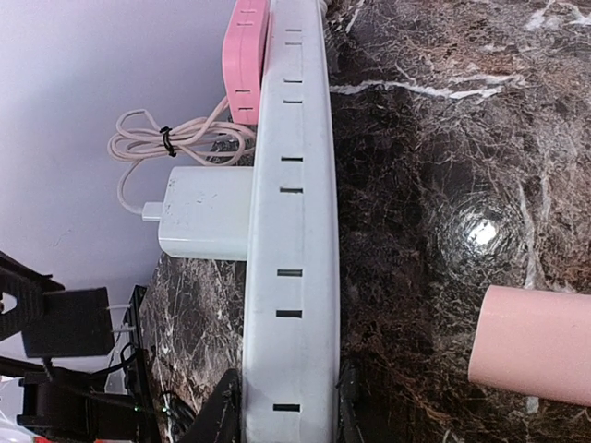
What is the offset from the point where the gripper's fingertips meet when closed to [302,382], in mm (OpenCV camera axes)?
(4, -6, -11)

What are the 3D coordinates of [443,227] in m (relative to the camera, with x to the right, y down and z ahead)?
(0.067, 0.002, 0.123)

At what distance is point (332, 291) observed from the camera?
94 mm

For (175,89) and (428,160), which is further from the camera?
(175,89)

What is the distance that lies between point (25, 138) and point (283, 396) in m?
0.42

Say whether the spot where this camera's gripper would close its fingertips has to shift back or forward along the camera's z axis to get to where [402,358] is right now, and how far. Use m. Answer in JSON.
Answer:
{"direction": "forward", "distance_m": 0.027}

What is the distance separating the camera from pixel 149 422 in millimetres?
300

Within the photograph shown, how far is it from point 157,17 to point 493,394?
43.1 cm

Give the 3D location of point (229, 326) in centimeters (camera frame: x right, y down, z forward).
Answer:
(-4.4, 7.9, 22.9)

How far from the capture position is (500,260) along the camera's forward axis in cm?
10.0

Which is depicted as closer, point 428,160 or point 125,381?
point 428,160

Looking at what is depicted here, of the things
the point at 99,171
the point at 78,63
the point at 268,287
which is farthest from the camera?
the point at 99,171

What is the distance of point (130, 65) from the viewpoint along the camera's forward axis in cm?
31.1

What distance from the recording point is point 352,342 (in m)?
0.14

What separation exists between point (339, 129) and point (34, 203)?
1.344 feet

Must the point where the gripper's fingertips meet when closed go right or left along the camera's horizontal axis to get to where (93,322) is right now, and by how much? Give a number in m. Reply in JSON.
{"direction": "left", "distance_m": 0.101}

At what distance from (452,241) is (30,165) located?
1.488 feet

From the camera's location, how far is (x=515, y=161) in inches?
4.04

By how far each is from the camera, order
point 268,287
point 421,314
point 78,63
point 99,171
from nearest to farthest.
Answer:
point 268,287 → point 421,314 → point 78,63 → point 99,171

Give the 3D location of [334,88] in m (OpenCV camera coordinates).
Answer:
(0.034, -0.094, 0.207)

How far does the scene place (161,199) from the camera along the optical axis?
417 mm

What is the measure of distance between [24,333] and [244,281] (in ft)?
0.51

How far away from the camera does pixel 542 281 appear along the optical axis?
8.5 centimetres

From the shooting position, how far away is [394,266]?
0.14m

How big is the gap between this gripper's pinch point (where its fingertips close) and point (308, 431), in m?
0.02

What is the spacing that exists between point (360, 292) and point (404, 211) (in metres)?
0.04

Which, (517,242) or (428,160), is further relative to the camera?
(428,160)
